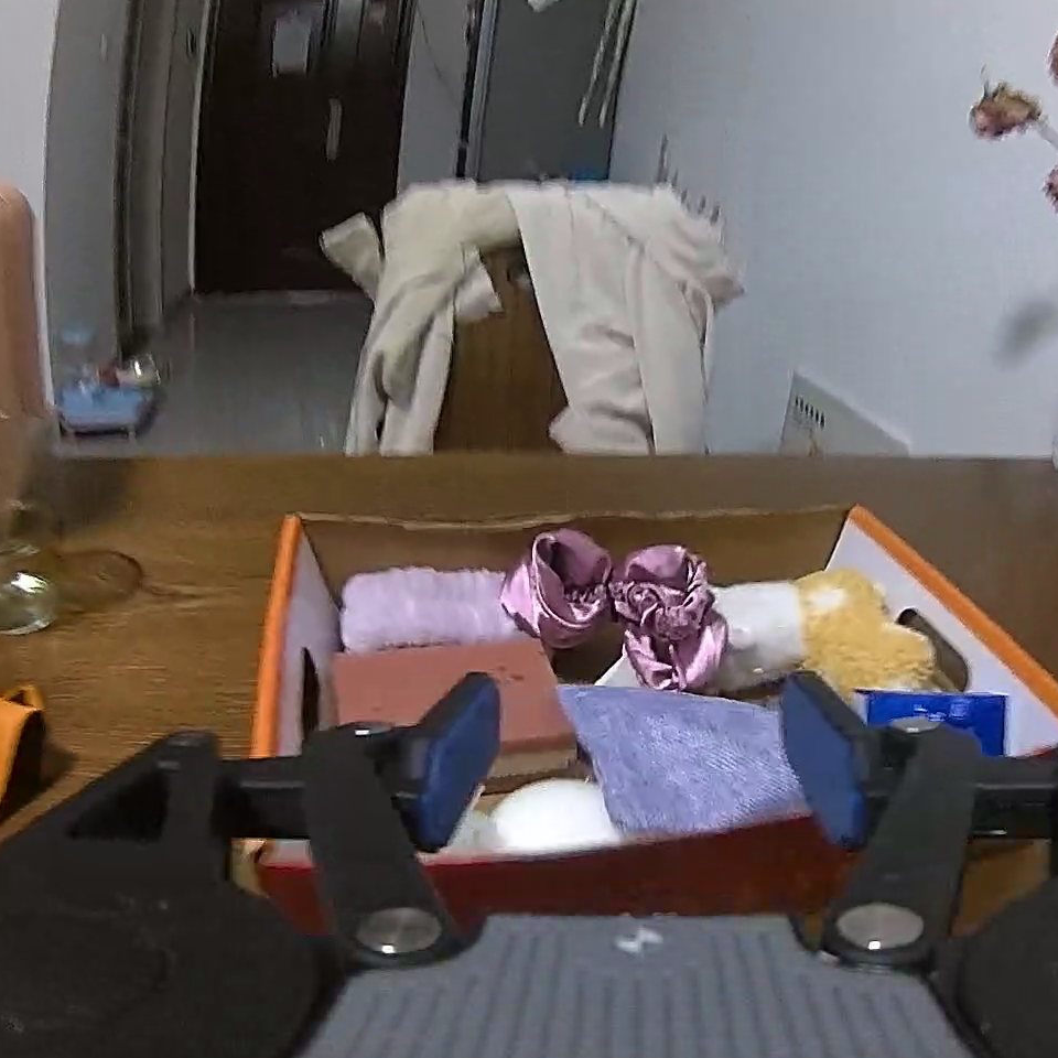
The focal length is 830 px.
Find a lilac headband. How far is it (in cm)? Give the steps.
Position in the image: (563, 590)
Opposite edges: (521, 562), (726, 640)
Size in pixels = √((726 - 521)² + (640 - 562)²) = 219 px
True size ≈ 10.7 cm
Depth = focal length · true size / size in pixels = 830 · 10.7 / 219 = 40.6 cm
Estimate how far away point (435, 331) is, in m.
1.11
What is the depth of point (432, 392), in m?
1.13
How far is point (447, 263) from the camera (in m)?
1.10
